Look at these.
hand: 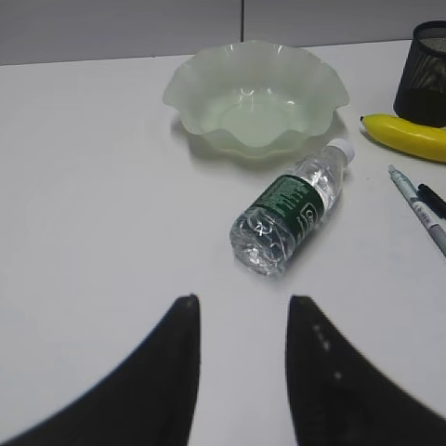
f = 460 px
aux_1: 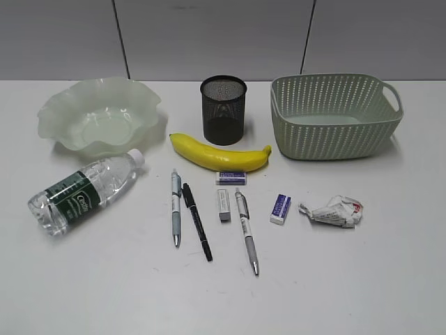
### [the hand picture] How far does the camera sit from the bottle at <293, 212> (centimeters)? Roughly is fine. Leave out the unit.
41

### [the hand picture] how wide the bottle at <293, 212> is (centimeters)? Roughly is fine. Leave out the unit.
6

